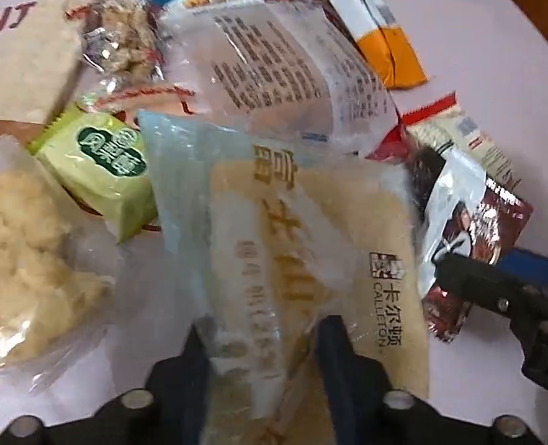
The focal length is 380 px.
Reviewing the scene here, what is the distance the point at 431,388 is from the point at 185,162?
15.1cm

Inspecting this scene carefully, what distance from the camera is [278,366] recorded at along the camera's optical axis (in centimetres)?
10.5

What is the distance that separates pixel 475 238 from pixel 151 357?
14.9cm

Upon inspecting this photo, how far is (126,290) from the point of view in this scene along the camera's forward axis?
0.145 m

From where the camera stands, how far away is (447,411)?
15.8cm

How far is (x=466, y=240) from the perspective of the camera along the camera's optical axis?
0.160 m

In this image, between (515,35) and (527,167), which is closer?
(527,167)

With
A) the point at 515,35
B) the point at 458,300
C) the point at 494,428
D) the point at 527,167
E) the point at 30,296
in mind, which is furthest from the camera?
the point at 515,35

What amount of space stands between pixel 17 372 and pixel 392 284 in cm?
15.4

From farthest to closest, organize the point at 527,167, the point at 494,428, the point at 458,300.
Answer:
the point at 527,167 → the point at 458,300 → the point at 494,428

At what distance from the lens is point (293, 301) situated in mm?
112

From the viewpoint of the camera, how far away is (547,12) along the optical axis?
1278mm

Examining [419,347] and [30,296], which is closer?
[30,296]

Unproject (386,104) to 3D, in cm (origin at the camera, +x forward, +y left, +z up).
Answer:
(18.7, -5.9, 6.2)

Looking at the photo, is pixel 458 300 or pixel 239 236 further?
pixel 458 300

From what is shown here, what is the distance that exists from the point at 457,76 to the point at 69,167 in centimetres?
29.7

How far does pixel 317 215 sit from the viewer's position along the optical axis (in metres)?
0.128

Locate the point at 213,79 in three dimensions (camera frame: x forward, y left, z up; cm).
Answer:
(17.1, 2.9, 6.8)

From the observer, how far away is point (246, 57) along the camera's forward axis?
16.1cm

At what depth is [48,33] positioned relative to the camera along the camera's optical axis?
173 millimetres

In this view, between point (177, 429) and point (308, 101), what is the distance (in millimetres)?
137

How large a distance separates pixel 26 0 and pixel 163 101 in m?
0.158

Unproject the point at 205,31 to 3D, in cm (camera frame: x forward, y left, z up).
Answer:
(17.4, 3.4, 9.7)
